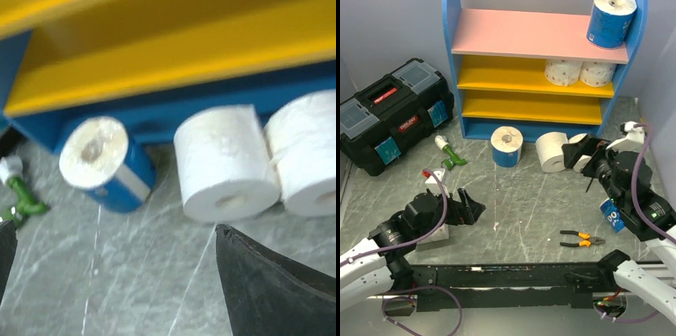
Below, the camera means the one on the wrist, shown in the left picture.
Question: How far is the blue roll at [105, 161] in front of your fingers, counting only the gripper's forward direction (centimetres)?
Answer: 23.4

Question: Quick one: is the blue roll at [105, 161] leftward of the tool tip?
Answer: Yes.

